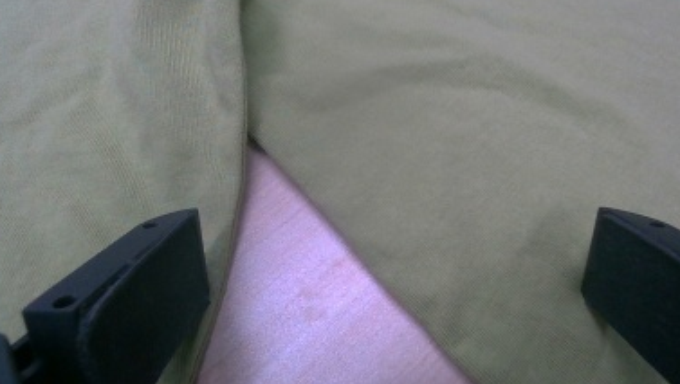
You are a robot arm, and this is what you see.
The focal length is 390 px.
far object point column 509, row 370 vs point column 639, row 271 = point column 509, row 370
range delta point column 154, row 53 minus point column 132, row 383 (m) = 0.059
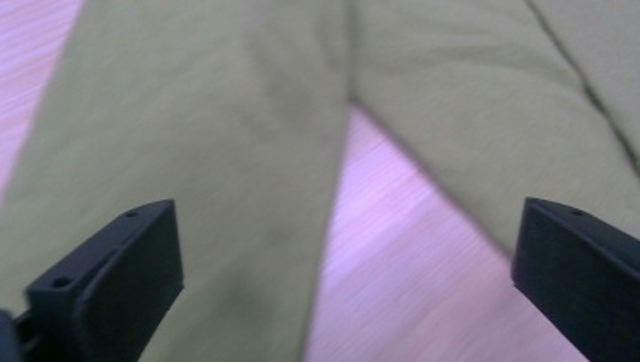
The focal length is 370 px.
far object point column 65, row 214 vs point column 142, row 238 = point column 65, row 214
range delta point column 183, row 82 minus point column 284, row 250 (m) = 0.032
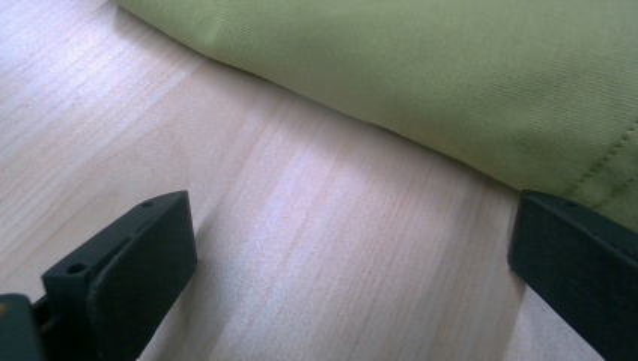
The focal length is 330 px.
far object point column 340, row 51 vs point column 577, row 259 = point column 340, row 51
